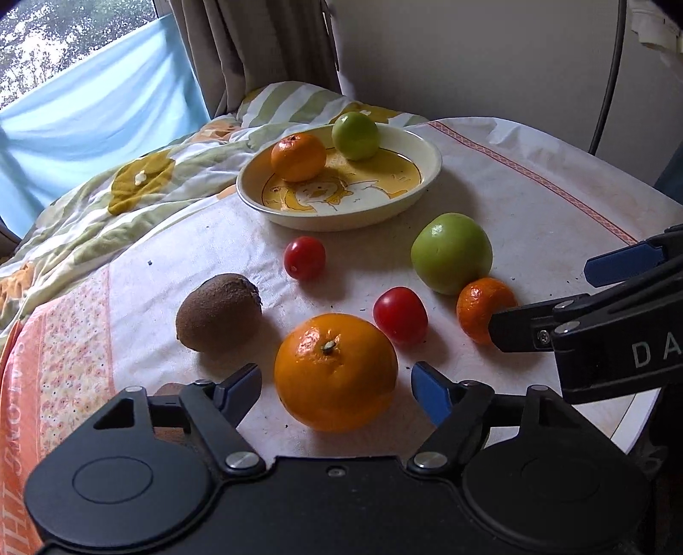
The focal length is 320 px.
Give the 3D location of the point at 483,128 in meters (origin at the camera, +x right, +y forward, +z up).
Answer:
(0.204, 0.363, 0.234)

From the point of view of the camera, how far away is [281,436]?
0.541 ft

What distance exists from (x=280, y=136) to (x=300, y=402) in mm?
838

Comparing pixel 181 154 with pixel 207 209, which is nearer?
pixel 207 209

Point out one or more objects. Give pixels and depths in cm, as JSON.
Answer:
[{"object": "large round orange", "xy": [336, 371], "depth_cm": 12.7}, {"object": "small mandarin", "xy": [485, 308], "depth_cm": 16.6}, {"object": "big green apple", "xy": [451, 253], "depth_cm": 18.3}, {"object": "cream-and-yellow ceramic plate", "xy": [421, 187], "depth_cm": 23.8}, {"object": "white tablecloth", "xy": [491, 204], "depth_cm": 27.1}, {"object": "brown fuzzy kiwi", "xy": [219, 312], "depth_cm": 18.5}]

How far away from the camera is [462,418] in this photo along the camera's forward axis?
0.078 meters

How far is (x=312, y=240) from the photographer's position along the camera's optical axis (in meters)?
0.228

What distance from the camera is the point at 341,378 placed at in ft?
0.413

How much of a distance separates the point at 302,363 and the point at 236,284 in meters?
0.086

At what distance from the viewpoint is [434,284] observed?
197mm

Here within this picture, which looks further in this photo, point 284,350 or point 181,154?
point 181,154

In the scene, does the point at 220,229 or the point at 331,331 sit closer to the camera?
the point at 331,331

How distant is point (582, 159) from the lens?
0.245m

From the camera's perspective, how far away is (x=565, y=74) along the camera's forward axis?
481 mm

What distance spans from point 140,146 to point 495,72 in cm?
144.1

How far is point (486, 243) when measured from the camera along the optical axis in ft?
0.611

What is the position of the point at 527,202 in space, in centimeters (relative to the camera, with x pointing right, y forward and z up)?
(19.2, 26.9, 9.5)

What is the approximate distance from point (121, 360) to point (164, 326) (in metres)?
0.049
